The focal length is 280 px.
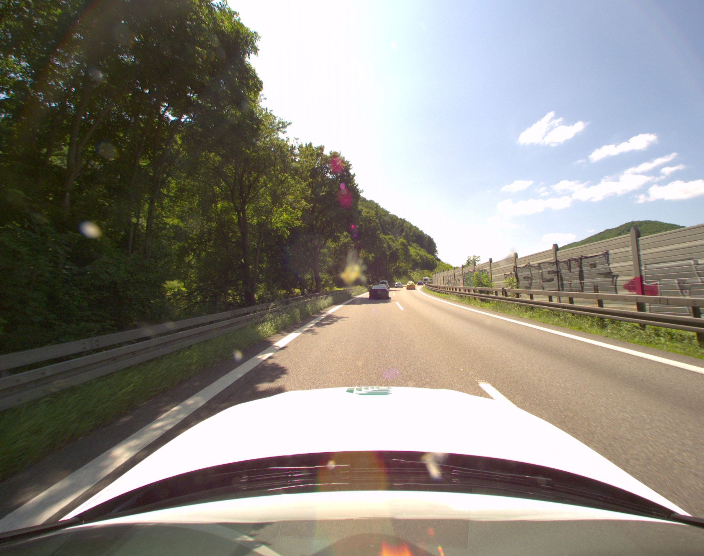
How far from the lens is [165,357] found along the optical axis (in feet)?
16.9

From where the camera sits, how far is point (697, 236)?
285 inches

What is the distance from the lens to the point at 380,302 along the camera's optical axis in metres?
22.1

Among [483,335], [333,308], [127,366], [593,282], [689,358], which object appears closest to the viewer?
[127,366]

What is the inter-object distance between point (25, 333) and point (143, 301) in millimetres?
2613

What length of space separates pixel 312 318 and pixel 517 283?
42.4 ft

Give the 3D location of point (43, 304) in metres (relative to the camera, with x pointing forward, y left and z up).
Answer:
(5.54, 5.78, -0.49)

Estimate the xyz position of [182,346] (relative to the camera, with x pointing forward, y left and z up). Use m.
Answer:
(5.09, 2.99, -1.20)

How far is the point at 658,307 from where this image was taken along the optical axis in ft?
27.3

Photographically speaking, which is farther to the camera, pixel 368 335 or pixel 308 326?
pixel 308 326

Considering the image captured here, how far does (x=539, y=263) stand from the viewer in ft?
47.6

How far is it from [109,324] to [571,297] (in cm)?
1613

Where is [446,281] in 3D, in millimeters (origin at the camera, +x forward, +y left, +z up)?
(38906, -13378, -511)

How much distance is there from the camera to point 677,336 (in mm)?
6238

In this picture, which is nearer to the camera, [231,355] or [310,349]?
[231,355]

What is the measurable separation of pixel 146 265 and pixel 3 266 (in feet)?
12.4

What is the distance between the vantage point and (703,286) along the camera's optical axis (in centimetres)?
716

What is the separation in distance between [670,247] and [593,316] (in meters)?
2.82

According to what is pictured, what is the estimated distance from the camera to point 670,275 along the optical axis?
26.1ft

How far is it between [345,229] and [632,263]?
2548cm

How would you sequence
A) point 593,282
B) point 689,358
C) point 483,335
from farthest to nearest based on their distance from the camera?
1. point 593,282
2. point 483,335
3. point 689,358

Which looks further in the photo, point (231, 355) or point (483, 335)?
point (483, 335)

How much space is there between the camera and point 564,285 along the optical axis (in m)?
12.6
